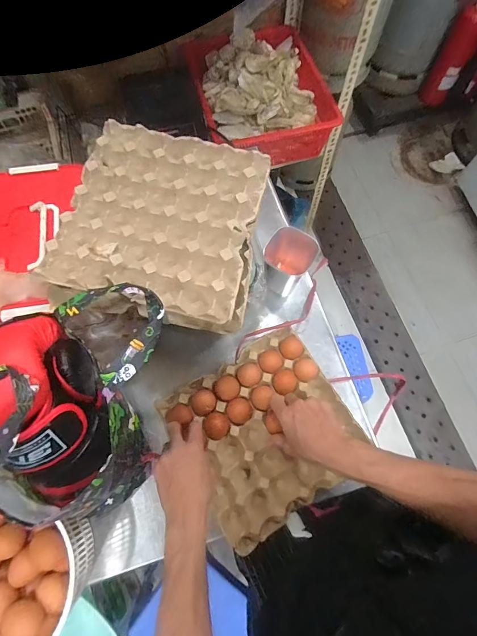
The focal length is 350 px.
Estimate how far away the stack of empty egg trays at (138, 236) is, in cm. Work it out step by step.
Endpoints: (46, 247), (249, 292)
True span ≈ 32.7 cm
Apparent span = √((249 − 46)² + (292 − 247)²) = 208 px
Distance from the camera = focal length × true span ÷ apparent span = 350 × 32.7 ÷ 208 = 55.0 cm
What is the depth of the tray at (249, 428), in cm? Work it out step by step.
Endpoints: (218, 526), (360, 427)
True span ≈ 31.4 cm
Apparent span = √((360 − 218)² + (526 − 427)²) = 173 px
Distance from the camera = focal length × true span ÷ apparent span = 350 × 31.4 ÷ 173 = 63.5 cm
